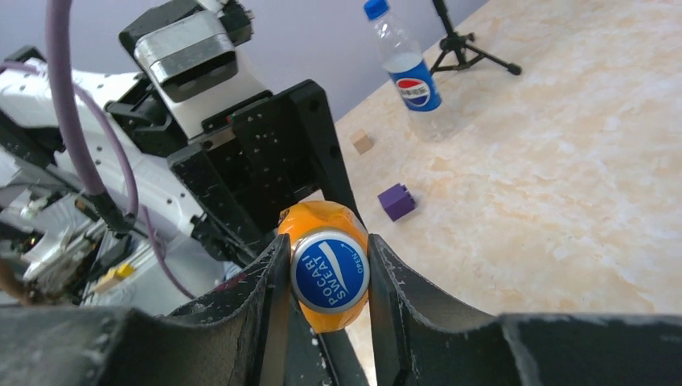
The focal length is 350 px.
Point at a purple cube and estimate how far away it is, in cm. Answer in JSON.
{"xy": [396, 200], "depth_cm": 48.5}
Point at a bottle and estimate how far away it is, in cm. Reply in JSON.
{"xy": [325, 231], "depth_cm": 13.1}
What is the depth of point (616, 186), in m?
0.367
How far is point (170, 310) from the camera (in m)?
0.663
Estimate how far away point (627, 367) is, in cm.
3.1
